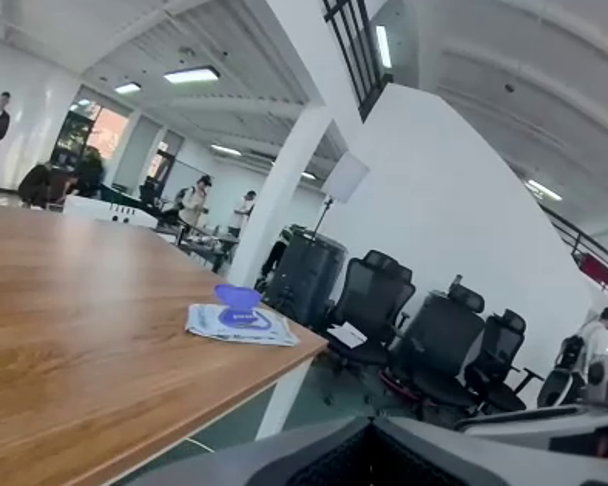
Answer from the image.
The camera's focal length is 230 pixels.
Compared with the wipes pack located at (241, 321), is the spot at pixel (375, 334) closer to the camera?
nope
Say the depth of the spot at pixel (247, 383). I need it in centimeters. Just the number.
32.4
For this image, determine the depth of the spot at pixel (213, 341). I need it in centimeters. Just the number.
40.6
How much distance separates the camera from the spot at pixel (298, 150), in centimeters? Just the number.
253.0
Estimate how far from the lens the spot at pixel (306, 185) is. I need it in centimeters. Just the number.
560.3
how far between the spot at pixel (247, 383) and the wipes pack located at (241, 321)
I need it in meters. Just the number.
0.152
